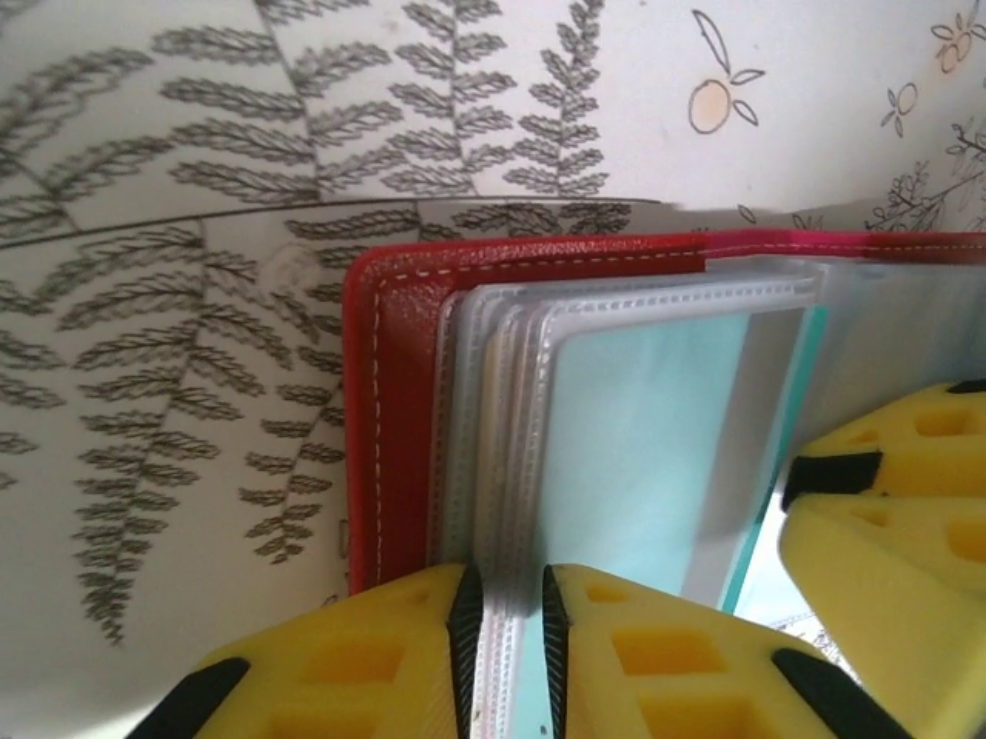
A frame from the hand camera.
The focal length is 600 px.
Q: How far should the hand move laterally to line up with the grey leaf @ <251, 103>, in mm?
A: Estimate: 28 mm to the left.
